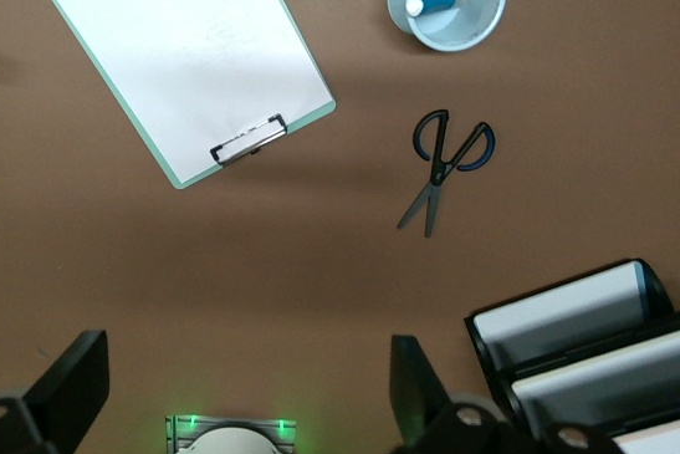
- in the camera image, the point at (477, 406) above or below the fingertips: below
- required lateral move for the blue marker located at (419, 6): right
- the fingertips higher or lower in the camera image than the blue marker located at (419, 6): lower
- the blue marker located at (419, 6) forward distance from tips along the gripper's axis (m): 0.27
